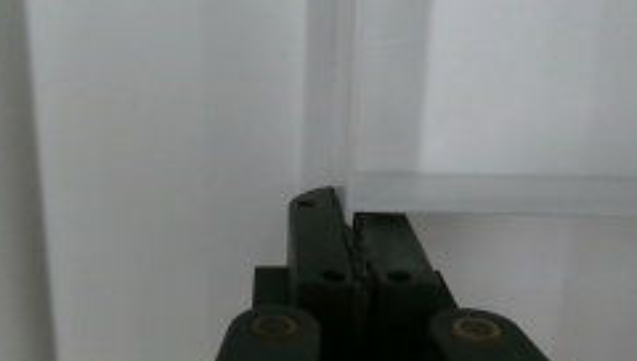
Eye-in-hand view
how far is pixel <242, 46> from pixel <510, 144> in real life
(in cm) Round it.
8 cm.
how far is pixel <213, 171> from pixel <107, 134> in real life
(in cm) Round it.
3 cm.
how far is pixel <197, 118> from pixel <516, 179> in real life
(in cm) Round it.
9 cm.
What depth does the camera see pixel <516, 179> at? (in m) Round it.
0.16 m.
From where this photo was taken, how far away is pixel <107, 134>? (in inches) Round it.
6 in.
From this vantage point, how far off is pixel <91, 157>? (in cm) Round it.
17 cm.
